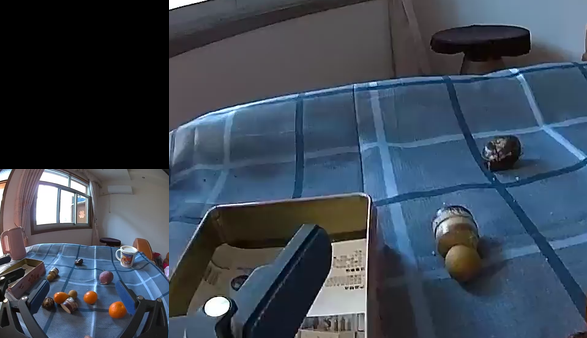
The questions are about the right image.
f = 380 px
1. How far from the camera would you say the point at (x=572, y=18) is?
214.0 centimeters.
2. If you measured straight from the point at (x=313, y=26) to the point at (x=572, y=18) with a ruler, what would you get?
170.0 centimeters.
3. What's the difference between how far the point at (x=248, y=236) is and how far the point at (x=504, y=275) is from the camera?
7.4 centimeters.
